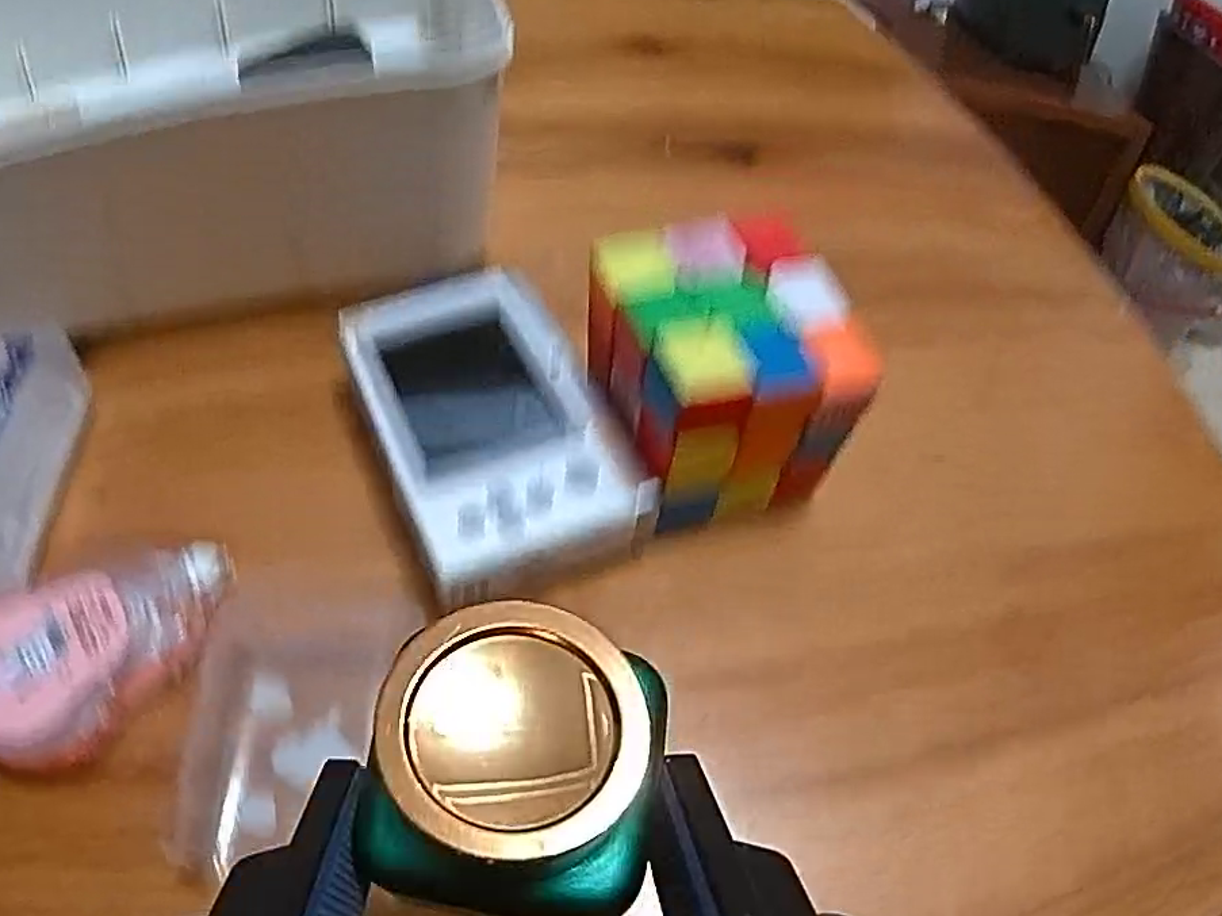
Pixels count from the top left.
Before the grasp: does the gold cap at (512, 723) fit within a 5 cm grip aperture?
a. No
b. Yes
b
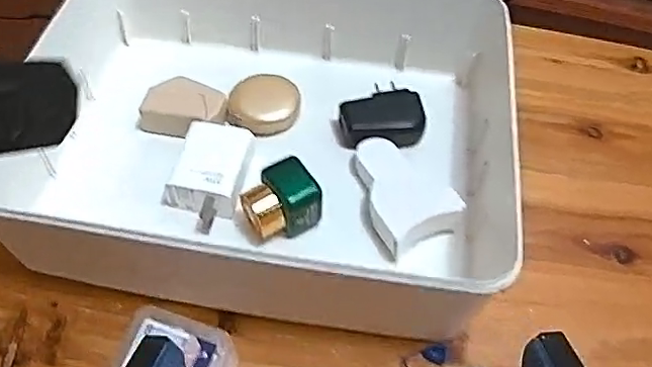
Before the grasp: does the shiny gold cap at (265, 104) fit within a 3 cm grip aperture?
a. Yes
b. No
b
